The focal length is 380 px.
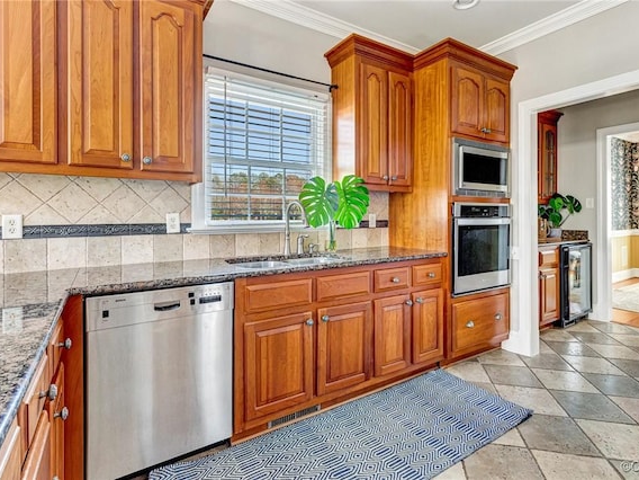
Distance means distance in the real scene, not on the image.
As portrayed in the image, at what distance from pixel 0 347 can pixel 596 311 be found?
505cm

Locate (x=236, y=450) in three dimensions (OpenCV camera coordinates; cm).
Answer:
(-42, 106, 193)

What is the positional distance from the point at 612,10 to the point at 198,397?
3.59 meters

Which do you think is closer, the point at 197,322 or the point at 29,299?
the point at 29,299

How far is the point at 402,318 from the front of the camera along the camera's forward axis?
2.58 meters

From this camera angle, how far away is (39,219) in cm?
201

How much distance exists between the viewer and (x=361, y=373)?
7.84 feet

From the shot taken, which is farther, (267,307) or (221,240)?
(221,240)

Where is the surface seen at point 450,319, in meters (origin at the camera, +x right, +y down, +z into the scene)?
(0.99, 0.60, 2.83)

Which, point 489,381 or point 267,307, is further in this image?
point 489,381

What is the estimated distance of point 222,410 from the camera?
1.90 meters

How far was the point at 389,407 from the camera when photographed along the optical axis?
2.34 metres

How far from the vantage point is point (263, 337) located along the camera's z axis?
1994 millimetres

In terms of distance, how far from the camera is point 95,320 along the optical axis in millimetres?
1567

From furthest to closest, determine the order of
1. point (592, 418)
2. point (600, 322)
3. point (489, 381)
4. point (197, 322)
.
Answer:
point (600, 322), point (489, 381), point (592, 418), point (197, 322)

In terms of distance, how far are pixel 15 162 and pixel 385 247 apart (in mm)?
2487

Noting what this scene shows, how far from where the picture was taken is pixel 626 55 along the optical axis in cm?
249

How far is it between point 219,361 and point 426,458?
1.12m

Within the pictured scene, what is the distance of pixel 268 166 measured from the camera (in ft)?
8.99

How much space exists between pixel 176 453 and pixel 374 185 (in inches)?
83.7

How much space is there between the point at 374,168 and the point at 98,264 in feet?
6.35

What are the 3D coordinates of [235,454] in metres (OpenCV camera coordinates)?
(-0.42, 1.07, 1.89)

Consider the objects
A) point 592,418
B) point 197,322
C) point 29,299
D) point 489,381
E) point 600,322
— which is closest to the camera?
point 29,299
